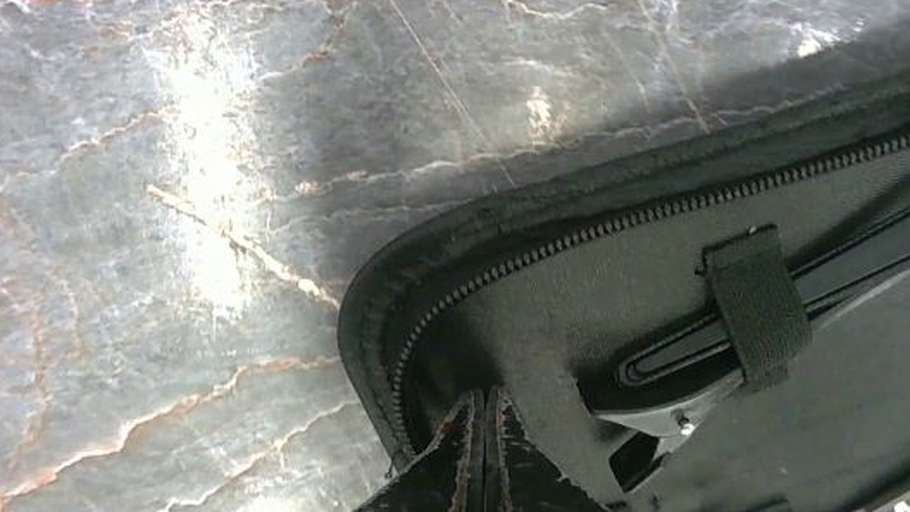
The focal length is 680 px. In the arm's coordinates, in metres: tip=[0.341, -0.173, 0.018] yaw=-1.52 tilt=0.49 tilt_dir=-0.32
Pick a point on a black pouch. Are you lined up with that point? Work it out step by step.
Black pouch: at (524, 290)
Going straight down, the gripper lands at: (481, 393)
Offset right in the image ≈ 0.008 m
Offset up in the image ≈ 0.027 m
Image right, in the arm's axes = (cos(yaw), sin(yaw)) = (cos(-1.52), sin(-1.52)) = (0.051, -0.999)
Image up, in the arm's axes = (-sin(yaw), cos(yaw)) = (0.999, 0.051)
Move = offset right × image right + offset up × image up = 0.008 × (0.051, -0.999) + 0.027 × (0.999, 0.051) = (0.027, -0.007) m
New position = tip + move = (0.341, -0.173) + (0.027, -0.007) = (0.368, -0.180) m
Length of the move = √(0.027² + (-0.007)²) = 0.028 m
Lined up (within 0.02 m)? 0.028 ≥ 0.02, so no
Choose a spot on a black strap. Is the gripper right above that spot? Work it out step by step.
Black strap: at (750, 281)
Going straight down, the gripper lands at: (481, 393)
Offset right in the image ≈ 0.056 m
Offset up in the image ≈ 0.026 m
Image right, in the arm's axes = (cos(yaw), sin(yaw)) = (cos(-1.52), sin(-1.52)) = (0.051, -0.999)
Image up, in the arm's axes = (-sin(yaw), cos(yaw)) = (0.999, 0.051)
Move = offset right × image right + offset up × image up = 0.056 × (0.051, -0.999) + 0.026 × (0.999, 0.051) = (0.029, -0.055) m
New position = tip + move = (0.341, -0.173) + (0.029, -0.055) = (0.370, -0.228) m
Length of the move = √(0.029² + (-0.055)²) = 0.062 m
Lined up (within 0.02 m)? 0.062 ≥ 0.02, so no
